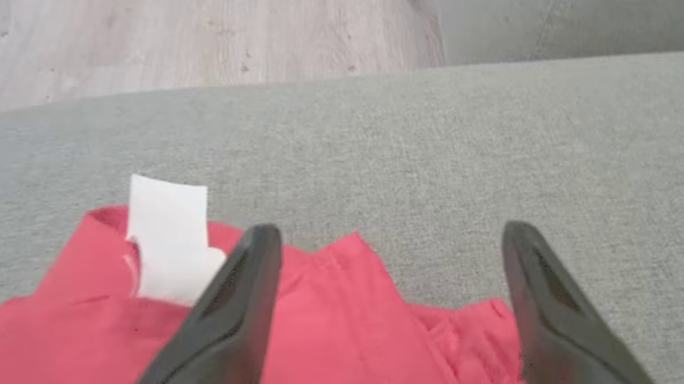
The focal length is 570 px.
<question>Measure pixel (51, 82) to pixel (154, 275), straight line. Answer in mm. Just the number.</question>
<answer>841</answer>
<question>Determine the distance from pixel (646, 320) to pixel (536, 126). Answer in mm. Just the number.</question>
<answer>111</answer>
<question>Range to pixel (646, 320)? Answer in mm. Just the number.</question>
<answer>204</answer>
